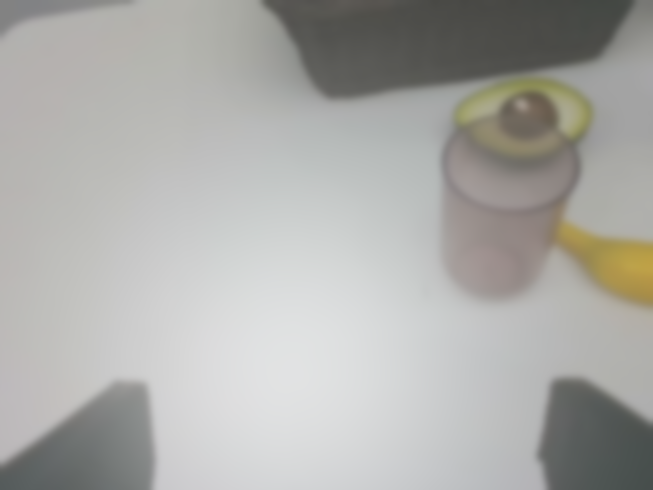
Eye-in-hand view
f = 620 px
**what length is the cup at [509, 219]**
10.4cm.

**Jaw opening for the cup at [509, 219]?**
6.5cm.

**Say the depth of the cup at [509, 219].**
30.2cm.

